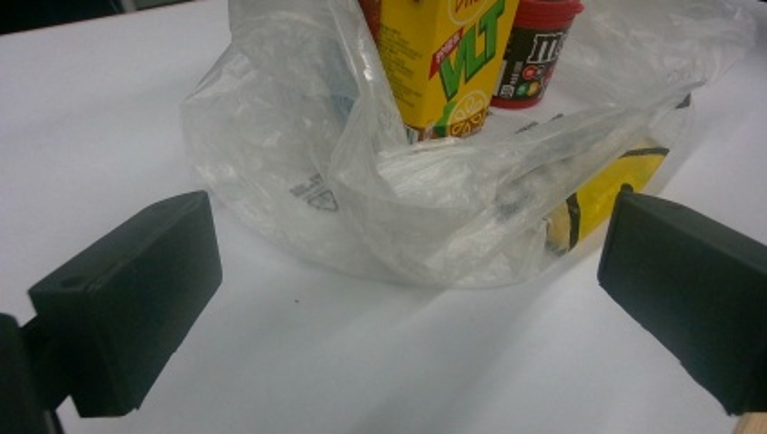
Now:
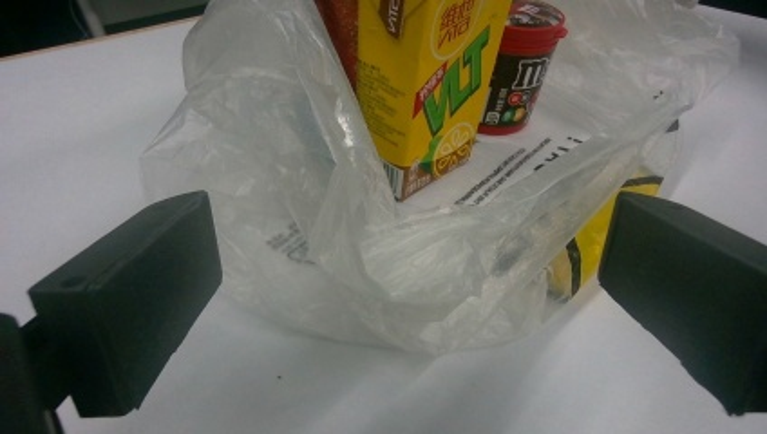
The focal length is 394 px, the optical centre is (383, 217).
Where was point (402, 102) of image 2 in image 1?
[419, 63]
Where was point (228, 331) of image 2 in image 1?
[253, 261]
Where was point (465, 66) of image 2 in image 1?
[481, 33]
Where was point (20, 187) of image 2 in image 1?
[72, 135]
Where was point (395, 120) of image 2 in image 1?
[412, 81]
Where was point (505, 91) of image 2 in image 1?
[520, 64]
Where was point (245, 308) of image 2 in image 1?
[268, 243]
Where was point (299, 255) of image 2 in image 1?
[318, 203]
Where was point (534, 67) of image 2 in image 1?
[549, 42]
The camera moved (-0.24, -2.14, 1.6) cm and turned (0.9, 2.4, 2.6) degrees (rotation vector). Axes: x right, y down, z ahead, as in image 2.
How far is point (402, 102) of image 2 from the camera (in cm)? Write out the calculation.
Same point in image 1: (419, 63)
Lens distortion: small
With the camera's turn undone = (419, 63) rotated by (-0.9, -2.4, -2.6) degrees = (395, 69)
Disparity in y = 69 - 102 = -33 px
Pixels from centre = 69 - 217 = -148 px
Depth = (focal length × move down - pixels from centre × move ahead) / disparity = (394 × (-2.14) - (-148) × 1.6) / (-33) = (-843.16 - (-236.8)) / (-33) = -606.36 / (-33) = 18.4 cm
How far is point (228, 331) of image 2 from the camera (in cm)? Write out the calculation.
Same point in image 1: (253, 261)
Lens distortion: small
With the camera's turn undone = (253, 261) rotated by (-0.9, -2.4, -2.6) degrees = (236, 274)
Disparity in y = 274 - 331 = -57 px
Pixels from centre = 274 - 217 = 57 px
Depth = (focal length × move down - pixels from centre × move ahead) / disparity = (394 × (-2.14) - 57 × 1.6) / (-57) = (-843.16 - 91.2) / (-57) = -934.36 / (-57) = 16.4 cm
